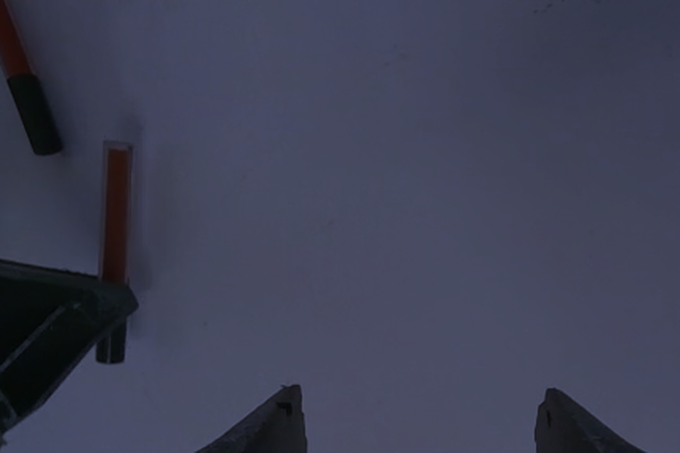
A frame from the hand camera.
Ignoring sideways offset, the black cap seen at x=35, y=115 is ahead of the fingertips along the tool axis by 20.8 centimetres.
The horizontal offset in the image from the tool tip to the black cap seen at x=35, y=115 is 19.1 centimetres left.
